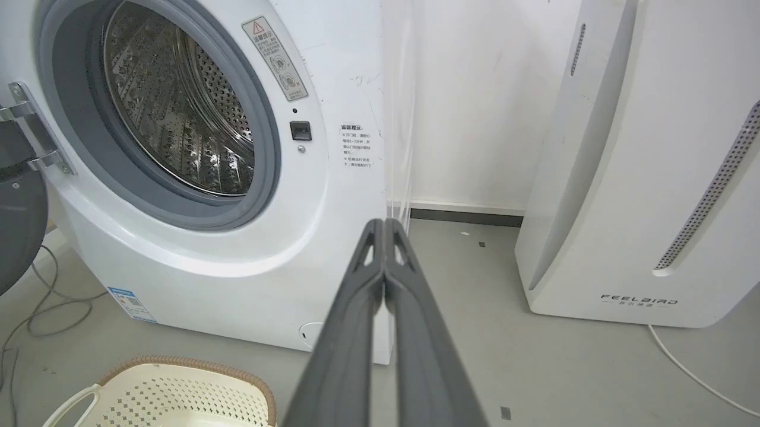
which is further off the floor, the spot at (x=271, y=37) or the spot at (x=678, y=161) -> The spot at (x=271, y=37).
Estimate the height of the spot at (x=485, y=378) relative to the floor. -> 0.000 meters.
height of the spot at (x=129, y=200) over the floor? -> 0.366 meters.
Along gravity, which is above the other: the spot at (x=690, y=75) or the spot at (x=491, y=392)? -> The spot at (x=690, y=75).
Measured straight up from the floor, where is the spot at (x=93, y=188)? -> 0.382 meters.
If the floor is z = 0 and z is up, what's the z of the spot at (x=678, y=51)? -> 0.552 meters.
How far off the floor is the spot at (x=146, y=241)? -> 0.279 meters.
